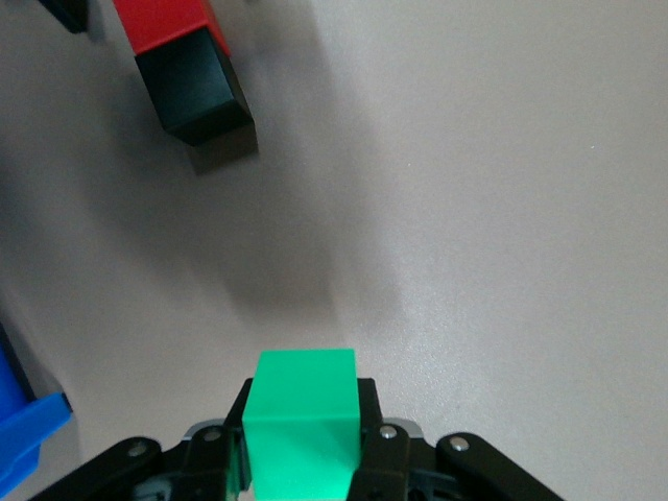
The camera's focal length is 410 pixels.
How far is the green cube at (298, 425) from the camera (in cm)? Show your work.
Physical span ~ 3.4 cm
Edges: (243, 427), (359, 423)
Span in pixels = sqrt((359 - 243)**2 + (427 - 423)**2) = 116 px
Depth = focal length * physical span / span in pixels = 410 * 3.4 / 116 = 12.0 cm
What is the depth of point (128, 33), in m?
0.167
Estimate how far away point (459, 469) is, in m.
0.099
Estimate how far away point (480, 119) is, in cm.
20.5
